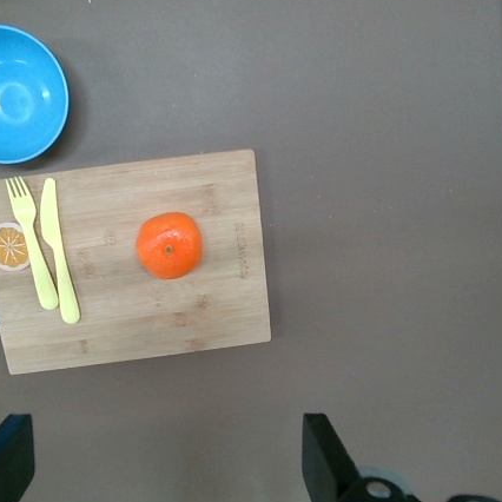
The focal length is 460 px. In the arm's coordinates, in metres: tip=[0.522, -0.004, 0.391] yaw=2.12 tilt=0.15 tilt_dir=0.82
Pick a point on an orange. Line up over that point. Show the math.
Orange: pixel (169, 239)
Going straight down, the gripper lands at: (175, 238)
Offset right in the image ≈ -0.007 m
Offset up in the image ≈ -0.002 m
Image right, in the arm's axes = (cos(yaw), sin(yaw)) = (cos(2.12), sin(2.12)) = (-0.522, 0.853)
Image up, in the arm's axes = (-sin(yaw), cos(yaw)) = (-0.853, -0.522)
Move = offset right * image right + offset up * image up = -0.007 * (-0.522, 0.853) + (-0.002) * (-0.853, -0.522) = (0.005, -0.005) m
Target = tip + move = (0.522, -0.004) + (0.005, -0.005) = (0.527, -0.009) m
Distance to move = sqrt(0.005^2 + (-0.005)^2) = 0.007 m
Lined up to begin with (within 0.02 m)? 0.007 < 0.02, so yes
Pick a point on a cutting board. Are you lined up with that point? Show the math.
Cutting board: pixel (138, 316)
Going straight down, the gripper lands at: (175, 238)
Offset right in the image ≈ -0.049 m
Offset up in the image ≈ -0.106 m
Image right, in the arm's axes = (cos(yaw), sin(yaw)) = (cos(2.12), sin(2.12)) = (-0.522, 0.853)
Image up, in the arm's axes = (-sin(yaw), cos(yaw)) = (-0.853, -0.522)
Move = offset right * image right + offset up * image up = -0.049 * (-0.522, 0.853) + (-0.106) * (-0.853, -0.522) = (0.116, 0.014) m
Target = tip + move = (0.522, -0.004) + (0.116, 0.014) = (0.638, 0.010) m
Distance to move = sqrt(0.116^2 + 0.014^2) = 0.117 m
Lined up (within 0.02 m)? 0.117 >= 0.02, so no
